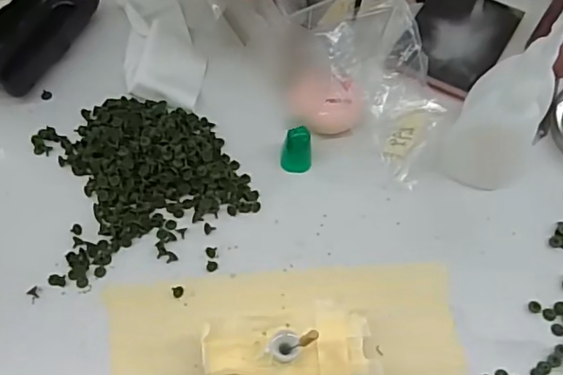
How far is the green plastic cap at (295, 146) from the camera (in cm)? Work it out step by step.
Opposite edges: (296, 126), (296, 173)
Real span ≈ 3.0 cm
Apparent span = 173 - 126 = 47 px
Focal length ≈ 530 px
Distance from the camera = focal length · real span / apparent span = 530 · 3.0 / 47 = 33.8 cm
